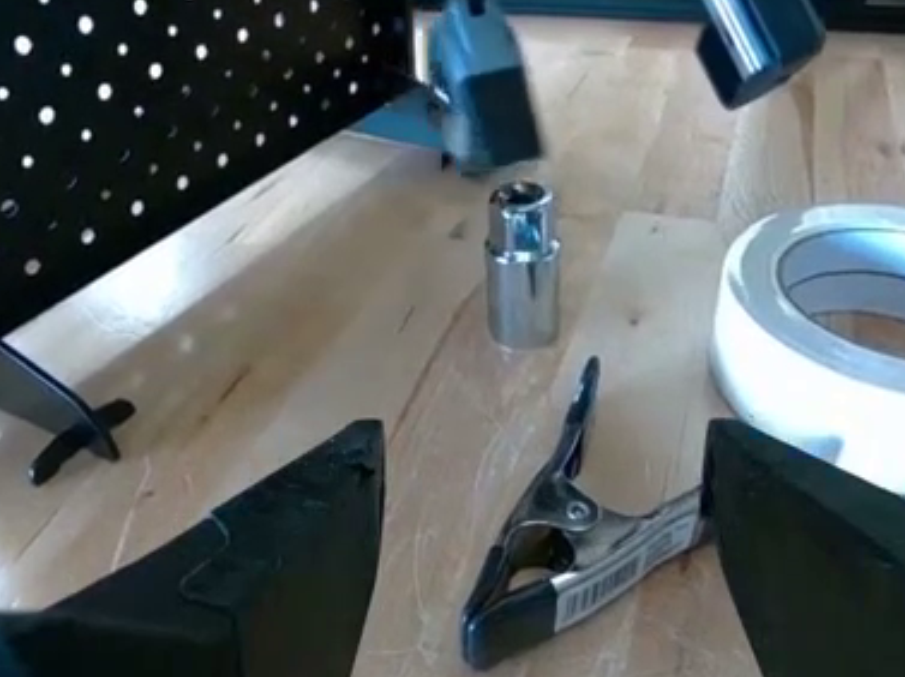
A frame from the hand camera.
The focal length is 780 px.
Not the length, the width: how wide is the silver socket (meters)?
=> 0.026 m.
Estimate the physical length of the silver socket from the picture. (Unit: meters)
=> 0.061 m.
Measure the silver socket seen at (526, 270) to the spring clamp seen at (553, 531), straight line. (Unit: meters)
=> 0.099 m.
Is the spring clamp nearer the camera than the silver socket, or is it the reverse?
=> The spring clamp.
